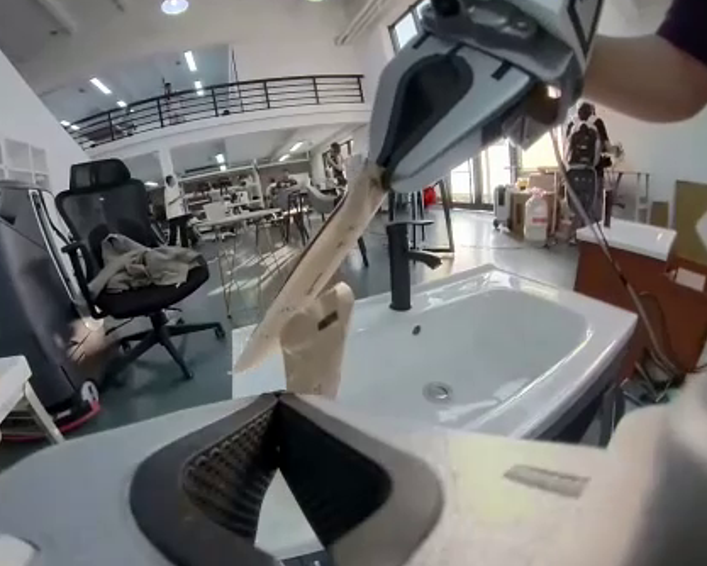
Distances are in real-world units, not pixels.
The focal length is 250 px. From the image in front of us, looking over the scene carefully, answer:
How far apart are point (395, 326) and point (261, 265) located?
98.68 inches

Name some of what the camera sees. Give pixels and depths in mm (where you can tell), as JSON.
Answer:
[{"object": "cup", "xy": [317, 338]}, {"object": "pale wooden toothbrush", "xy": [322, 255], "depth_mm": 150}]

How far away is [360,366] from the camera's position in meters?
0.422

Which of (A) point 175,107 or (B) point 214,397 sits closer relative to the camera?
(B) point 214,397

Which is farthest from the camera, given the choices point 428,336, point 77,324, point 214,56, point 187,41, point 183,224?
point 214,56

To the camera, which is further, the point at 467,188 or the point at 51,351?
the point at 467,188

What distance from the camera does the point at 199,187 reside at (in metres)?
4.985

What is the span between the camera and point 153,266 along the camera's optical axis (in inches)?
37.70

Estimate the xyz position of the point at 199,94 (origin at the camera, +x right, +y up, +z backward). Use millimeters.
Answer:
(-3258, 4387, -4260)

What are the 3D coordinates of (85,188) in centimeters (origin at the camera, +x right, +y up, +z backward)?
(-136.9, 50.1, -82.4)

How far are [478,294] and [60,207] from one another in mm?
1738

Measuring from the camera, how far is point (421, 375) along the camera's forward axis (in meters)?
0.410

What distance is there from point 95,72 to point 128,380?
6.939m

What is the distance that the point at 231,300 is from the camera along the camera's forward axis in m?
1.859

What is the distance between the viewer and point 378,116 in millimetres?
154

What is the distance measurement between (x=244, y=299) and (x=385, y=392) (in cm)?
175.6

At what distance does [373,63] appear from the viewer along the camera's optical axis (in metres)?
5.109

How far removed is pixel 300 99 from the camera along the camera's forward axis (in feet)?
16.954
